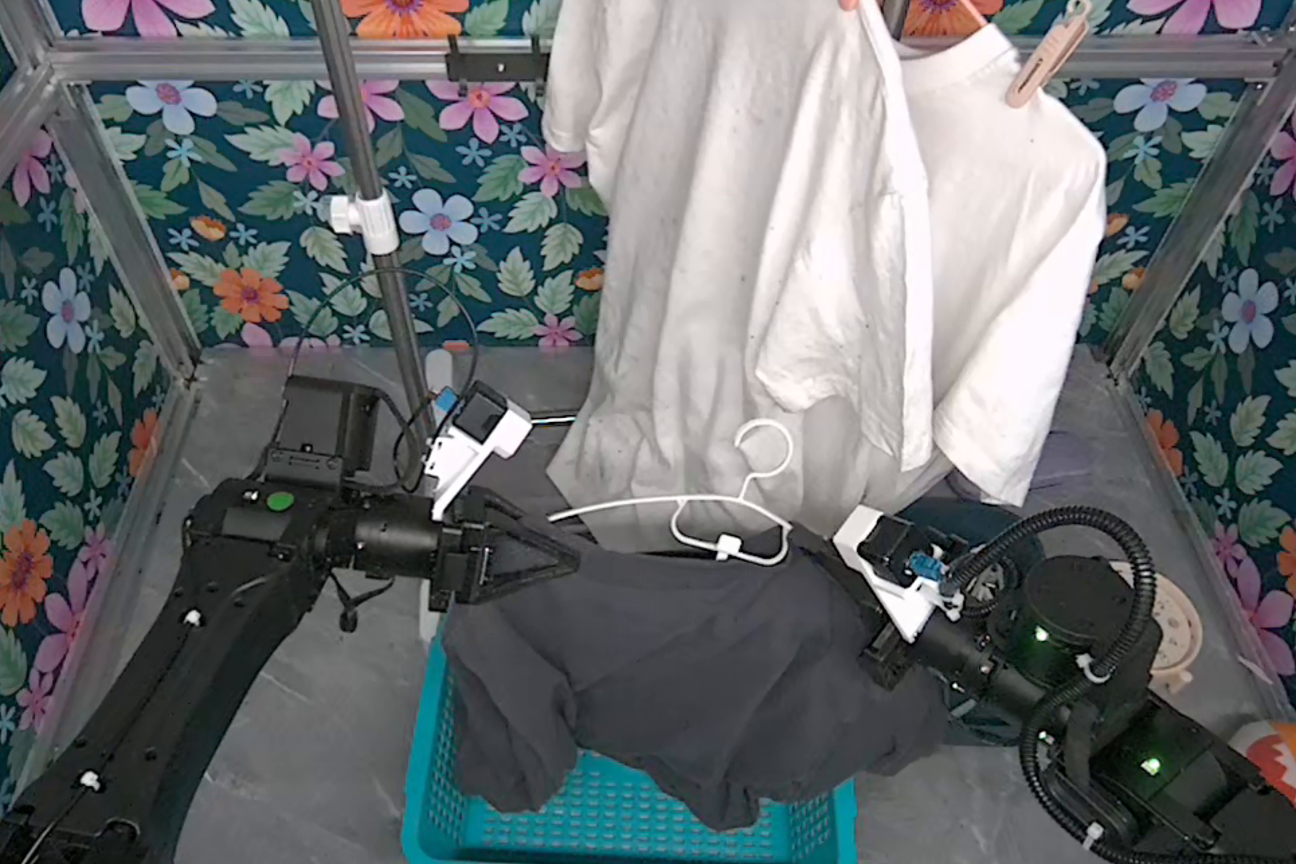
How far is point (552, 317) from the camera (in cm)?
123.0
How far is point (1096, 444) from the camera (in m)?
1.134
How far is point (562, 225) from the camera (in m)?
1.127
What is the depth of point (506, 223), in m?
1.124
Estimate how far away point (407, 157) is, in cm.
105.5
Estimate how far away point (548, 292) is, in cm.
119.9
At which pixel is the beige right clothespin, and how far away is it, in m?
(1067, 32), 0.568 m
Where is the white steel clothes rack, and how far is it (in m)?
(363, 223), 0.778 m
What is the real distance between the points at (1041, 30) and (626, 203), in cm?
44.1
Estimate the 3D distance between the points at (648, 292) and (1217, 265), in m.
0.664
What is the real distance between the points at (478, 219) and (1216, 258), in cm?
82.5
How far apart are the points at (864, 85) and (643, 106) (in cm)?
25.5
